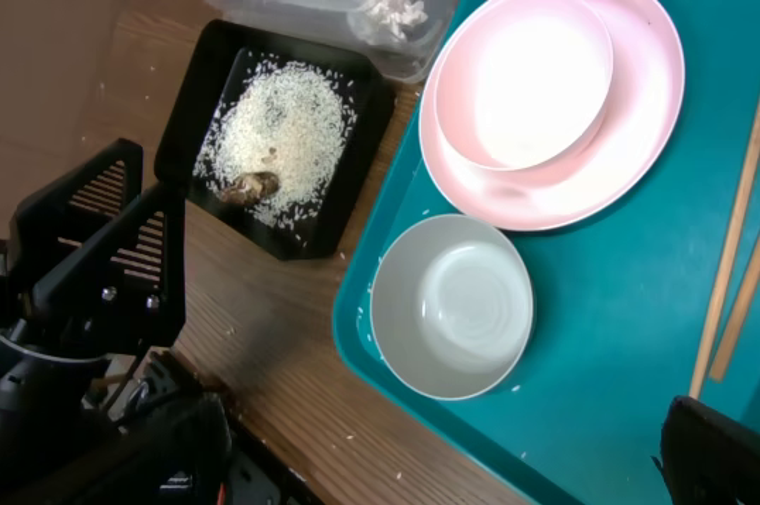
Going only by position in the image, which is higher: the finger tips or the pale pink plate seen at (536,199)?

the pale pink plate seen at (536,199)

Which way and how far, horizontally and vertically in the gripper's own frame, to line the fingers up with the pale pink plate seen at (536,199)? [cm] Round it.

right by 6 and down by 3

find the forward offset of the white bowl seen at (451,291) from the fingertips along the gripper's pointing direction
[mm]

232

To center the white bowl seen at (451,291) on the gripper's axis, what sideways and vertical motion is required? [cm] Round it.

right by 1 and down by 10

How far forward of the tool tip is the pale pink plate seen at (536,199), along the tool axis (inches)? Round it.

9

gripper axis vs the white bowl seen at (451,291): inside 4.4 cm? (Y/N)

N

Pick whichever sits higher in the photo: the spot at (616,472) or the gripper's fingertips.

the gripper's fingertips

